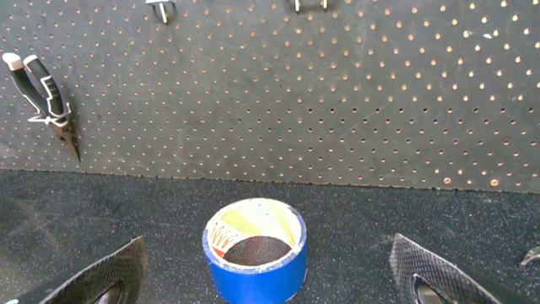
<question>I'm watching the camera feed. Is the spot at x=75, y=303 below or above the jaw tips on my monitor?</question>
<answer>Below</answer>
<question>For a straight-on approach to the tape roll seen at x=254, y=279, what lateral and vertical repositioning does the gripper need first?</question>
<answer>1.2 cm left and 10.8 cm down</answer>
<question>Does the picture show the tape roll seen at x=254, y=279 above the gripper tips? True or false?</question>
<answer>False</answer>
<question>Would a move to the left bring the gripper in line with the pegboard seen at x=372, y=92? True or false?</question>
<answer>False</answer>
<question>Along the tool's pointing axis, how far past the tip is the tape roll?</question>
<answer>6.5 cm</answer>
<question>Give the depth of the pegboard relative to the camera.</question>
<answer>31.0 cm</answer>
